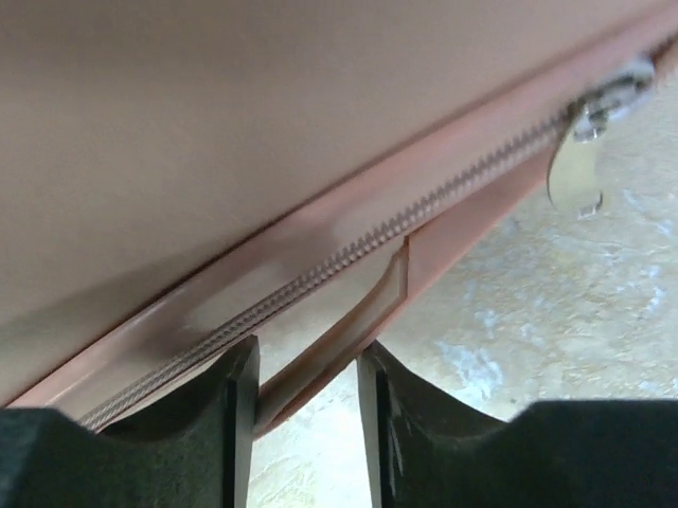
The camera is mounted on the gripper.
- whats closer to the camera pixel (50, 479) or pixel (496, 260)
Answer in a sentence.
- Between pixel (50, 479) and pixel (496, 260), the one that comes first in depth is pixel (50, 479).
- Give the depth of pixel (537, 346) relative to the camera. In centimeters, please. Answer in a sentence.
- The depth of pixel (537, 346) is 19.7 cm.
- If you stretched a string from pixel (50, 479) straight to pixel (570, 375), how long would it be, in centimeters? Answer in a sentence.
- Going straight from pixel (50, 479) to pixel (570, 375) covers 20.5 cm.
- Estimate, in the real 3D scene, the distance from pixel (640, 207) to pixel (496, 260). In centimeters, please. Answer in a sentence.
- Between pixel (640, 207) and pixel (496, 260), the distance is 5.8 cm.
